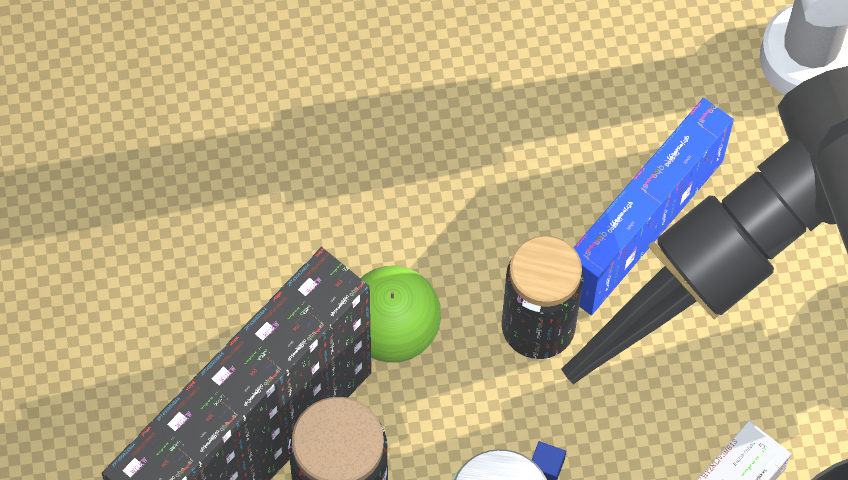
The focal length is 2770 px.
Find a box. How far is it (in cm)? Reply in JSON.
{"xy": [651, 201], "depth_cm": 239.9}
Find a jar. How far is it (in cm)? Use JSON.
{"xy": [542, 297], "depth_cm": 231.3}
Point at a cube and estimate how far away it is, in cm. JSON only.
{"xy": [549, 460], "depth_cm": 237.2}
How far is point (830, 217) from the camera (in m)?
2.277
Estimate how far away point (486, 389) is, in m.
2.424
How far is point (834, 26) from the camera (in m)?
2.442
